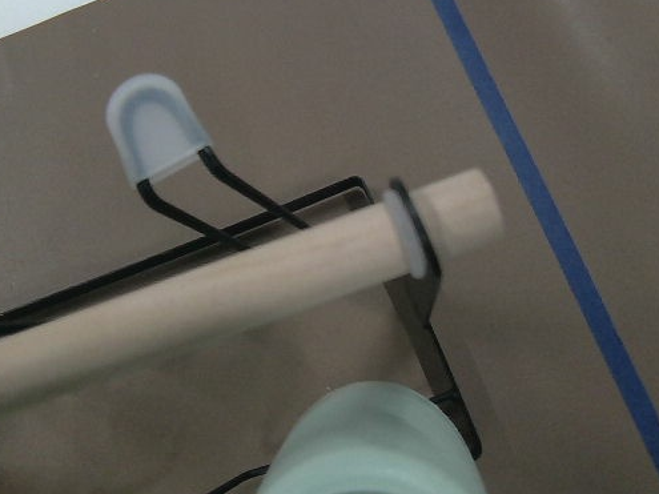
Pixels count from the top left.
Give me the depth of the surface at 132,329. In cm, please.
10.9 cm.
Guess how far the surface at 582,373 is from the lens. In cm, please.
27.0 cm.
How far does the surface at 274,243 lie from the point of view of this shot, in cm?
11.2 cm.
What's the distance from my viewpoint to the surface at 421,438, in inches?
5.7 in.
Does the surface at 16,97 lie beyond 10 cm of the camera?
Yes.
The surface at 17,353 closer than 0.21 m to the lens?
Yes.
